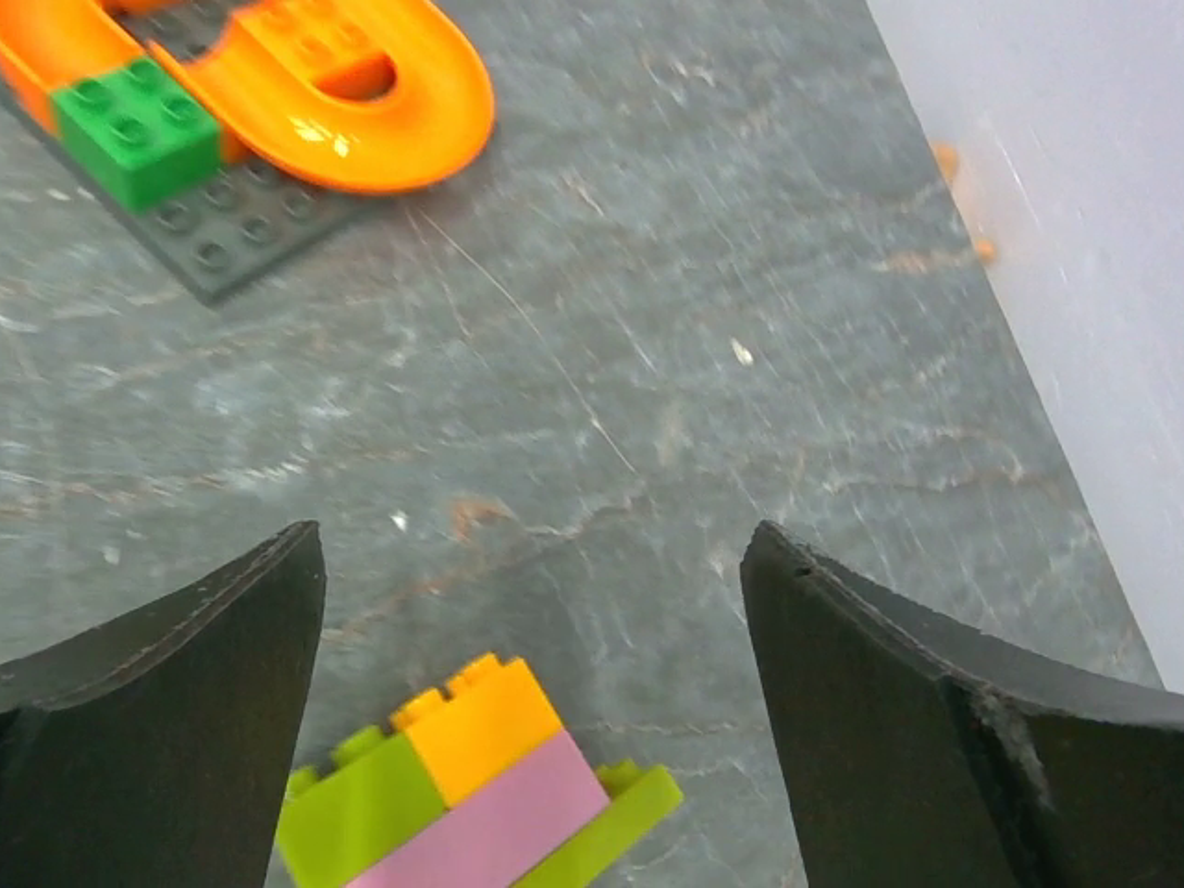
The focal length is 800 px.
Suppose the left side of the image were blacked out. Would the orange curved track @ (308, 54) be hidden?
Yes.

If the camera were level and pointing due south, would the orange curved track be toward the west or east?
East.

